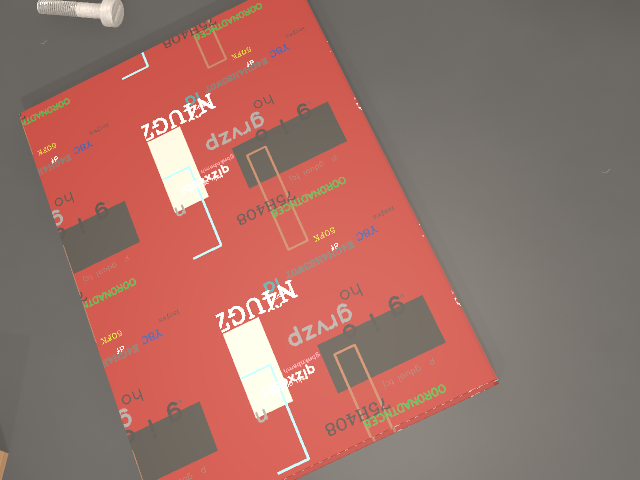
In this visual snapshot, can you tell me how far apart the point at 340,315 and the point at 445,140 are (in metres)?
0.098

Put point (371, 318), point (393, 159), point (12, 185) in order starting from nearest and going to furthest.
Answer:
point (371, 318) < point (393, 159) < point (12, 185)

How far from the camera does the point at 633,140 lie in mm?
489

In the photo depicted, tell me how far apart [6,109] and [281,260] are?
183mm

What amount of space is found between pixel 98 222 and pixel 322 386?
0.457 feet

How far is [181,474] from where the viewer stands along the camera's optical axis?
469 mm

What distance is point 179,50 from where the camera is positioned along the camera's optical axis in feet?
1.798

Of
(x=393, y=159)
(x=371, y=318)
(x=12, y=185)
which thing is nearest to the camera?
(x=371, y=318)

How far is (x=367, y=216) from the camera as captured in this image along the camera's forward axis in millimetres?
493

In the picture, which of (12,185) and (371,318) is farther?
(12,185)

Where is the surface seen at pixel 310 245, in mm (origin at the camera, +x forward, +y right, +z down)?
(494, -4, 2)

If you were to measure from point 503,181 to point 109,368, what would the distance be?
198 mm

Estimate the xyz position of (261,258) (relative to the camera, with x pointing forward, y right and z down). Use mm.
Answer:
(497, -27, 8)

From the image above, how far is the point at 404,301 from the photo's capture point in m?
0.475

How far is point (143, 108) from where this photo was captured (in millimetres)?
540

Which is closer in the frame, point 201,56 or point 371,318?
point 371,318

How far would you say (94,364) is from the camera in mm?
508

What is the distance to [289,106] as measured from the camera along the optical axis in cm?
52.2

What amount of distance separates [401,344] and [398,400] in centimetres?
2.4

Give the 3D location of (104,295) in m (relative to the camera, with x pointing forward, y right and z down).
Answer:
(0.508, -0.100, 0.026)

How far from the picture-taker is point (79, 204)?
1.735 feet

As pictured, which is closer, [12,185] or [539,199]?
[539,199]

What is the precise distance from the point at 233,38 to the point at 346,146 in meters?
0.087
